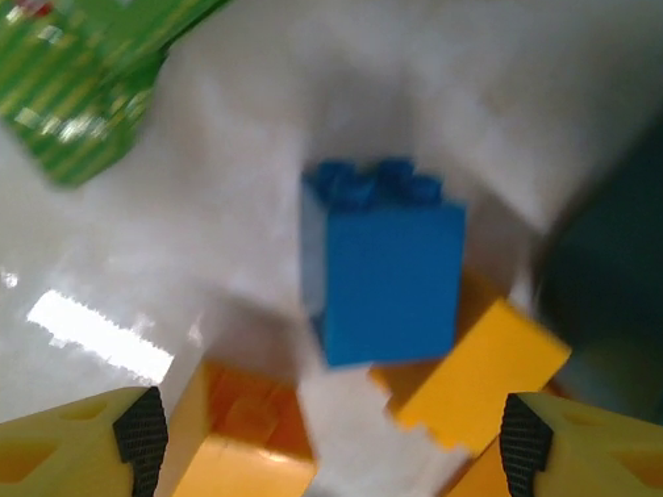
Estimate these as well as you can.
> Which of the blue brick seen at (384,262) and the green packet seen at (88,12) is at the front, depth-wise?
The green packet
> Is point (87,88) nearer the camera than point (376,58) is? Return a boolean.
True
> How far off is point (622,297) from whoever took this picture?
About 0.128 m
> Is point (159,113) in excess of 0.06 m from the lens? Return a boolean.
True
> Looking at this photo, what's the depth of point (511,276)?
About 0.163 m
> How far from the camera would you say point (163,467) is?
About 0.139 m
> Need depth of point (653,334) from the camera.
About 0.116 m
